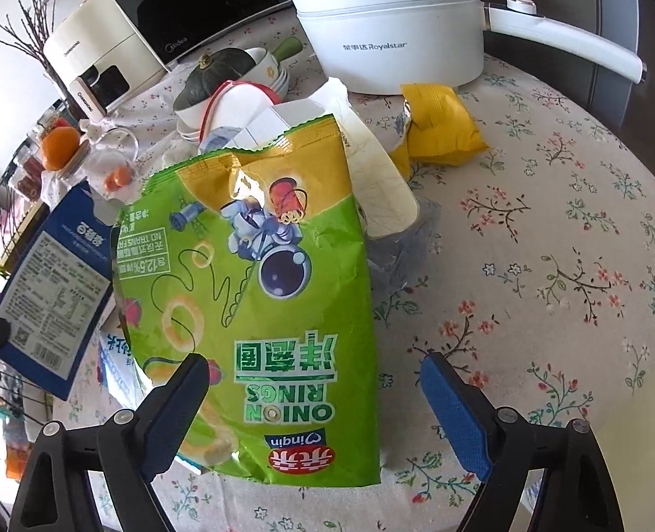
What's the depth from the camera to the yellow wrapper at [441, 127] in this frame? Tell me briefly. About 0.204 meters.
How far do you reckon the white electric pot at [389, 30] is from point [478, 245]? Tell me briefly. It's about 0.210 meters.
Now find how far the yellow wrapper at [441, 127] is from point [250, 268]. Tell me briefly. The distance is about 0.188 meters.
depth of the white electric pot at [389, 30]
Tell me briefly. 0.200 meters.
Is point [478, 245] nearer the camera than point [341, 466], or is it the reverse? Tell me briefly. The nearer one is point [341, 466].
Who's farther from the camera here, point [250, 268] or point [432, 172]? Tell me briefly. My answer is point [432, 172].
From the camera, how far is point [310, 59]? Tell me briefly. About 0.397 meters.
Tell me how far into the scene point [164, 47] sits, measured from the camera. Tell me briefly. The camera is 0.310 meters from point [164, 47].
